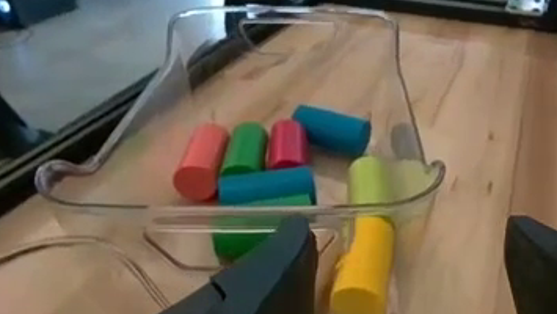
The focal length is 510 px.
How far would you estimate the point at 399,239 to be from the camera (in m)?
0.333

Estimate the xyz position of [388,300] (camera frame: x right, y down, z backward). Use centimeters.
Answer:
(6.4, 8.4, -29.0)

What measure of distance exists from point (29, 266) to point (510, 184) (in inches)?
13.25

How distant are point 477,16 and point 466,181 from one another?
0.405 metres

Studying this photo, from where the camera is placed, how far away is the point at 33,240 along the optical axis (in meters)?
0.363

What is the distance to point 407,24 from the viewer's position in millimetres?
698

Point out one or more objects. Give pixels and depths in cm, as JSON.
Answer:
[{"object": "yellow cylinder", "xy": [363, 266], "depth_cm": 27.4}]

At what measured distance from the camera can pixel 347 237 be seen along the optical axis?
301 mm

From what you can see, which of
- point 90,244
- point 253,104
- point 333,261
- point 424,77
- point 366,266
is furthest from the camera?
point 424,77

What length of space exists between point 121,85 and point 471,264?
2563 millimetres

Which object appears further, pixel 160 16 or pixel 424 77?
pixel 160 16

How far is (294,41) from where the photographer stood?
0.651 metres

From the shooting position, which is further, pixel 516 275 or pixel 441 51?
pixel 441 51

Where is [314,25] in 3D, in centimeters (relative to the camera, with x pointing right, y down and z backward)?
(5.2, -18.1, -70.1)

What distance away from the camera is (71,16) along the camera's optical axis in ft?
12.005

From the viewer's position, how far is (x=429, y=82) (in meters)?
0.534

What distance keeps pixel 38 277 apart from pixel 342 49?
419mm

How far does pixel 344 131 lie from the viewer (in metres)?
0.401
